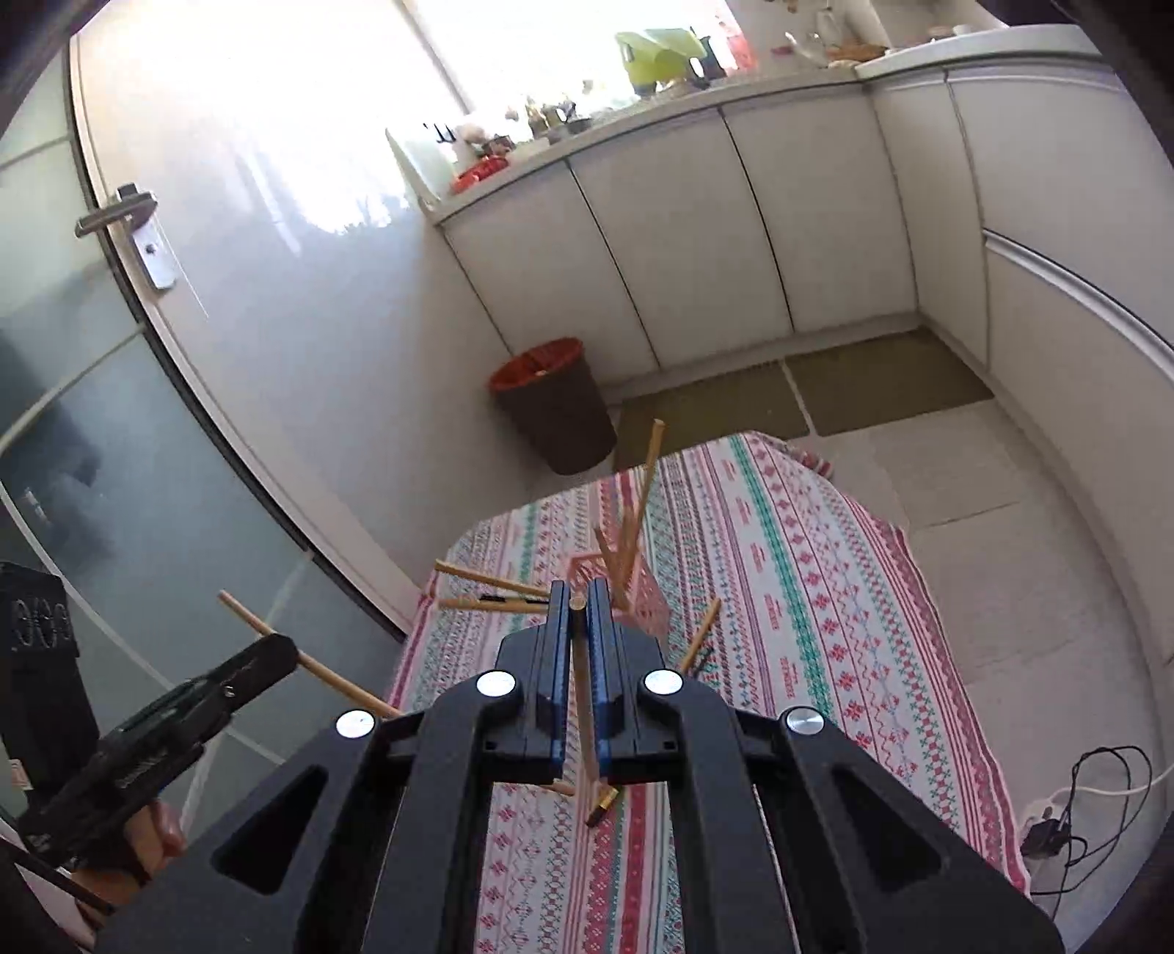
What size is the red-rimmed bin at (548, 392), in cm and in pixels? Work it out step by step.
Physical size ≈ 36.9 cm
Edges: (529, 349), (575, 472)
Apparent size = √((575 − 529)² + (472 − 349)²) = 131 px
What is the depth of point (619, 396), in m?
1.36
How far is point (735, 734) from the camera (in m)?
0.06
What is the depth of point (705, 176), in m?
0.87
